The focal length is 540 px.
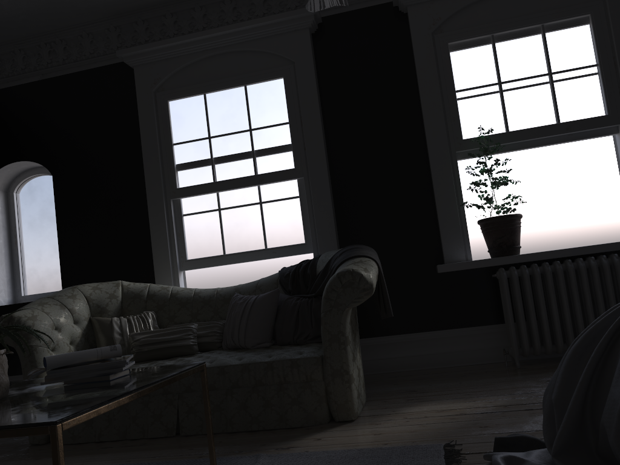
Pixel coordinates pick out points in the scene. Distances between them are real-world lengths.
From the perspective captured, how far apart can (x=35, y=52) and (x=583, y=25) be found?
549 centimetres

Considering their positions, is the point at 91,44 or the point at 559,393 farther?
the point at 91,44

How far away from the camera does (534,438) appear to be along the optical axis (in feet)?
7.77

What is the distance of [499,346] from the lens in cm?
473

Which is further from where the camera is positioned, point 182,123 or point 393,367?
point 182,123

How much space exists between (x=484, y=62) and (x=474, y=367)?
271 cm

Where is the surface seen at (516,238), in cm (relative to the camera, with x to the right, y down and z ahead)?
(174, -4, 452)

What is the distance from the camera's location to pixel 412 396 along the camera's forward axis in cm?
382

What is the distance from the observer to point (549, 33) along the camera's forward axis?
15.6ft

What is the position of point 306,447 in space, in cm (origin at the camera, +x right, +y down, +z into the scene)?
(-2, 111, 291)

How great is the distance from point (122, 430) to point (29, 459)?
0.56 meters

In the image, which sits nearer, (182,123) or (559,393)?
(559,393)

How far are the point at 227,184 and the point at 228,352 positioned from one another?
6.10ft

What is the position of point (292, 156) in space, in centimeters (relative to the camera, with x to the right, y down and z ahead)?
(-17, -83, 515)

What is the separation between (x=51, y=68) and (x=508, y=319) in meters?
5.26

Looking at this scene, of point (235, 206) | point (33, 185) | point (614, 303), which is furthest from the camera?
point (33, 185)

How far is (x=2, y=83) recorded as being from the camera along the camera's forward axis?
19.5 ft

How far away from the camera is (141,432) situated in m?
3.57

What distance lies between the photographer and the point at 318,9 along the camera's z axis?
197cm

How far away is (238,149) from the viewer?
17.3ft

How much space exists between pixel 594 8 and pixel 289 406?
13.8 ft

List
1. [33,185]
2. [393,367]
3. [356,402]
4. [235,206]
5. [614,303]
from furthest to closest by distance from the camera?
[33,185]
[235,206]
[393,367]
[614,303]
[356,402]

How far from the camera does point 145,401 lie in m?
3.63
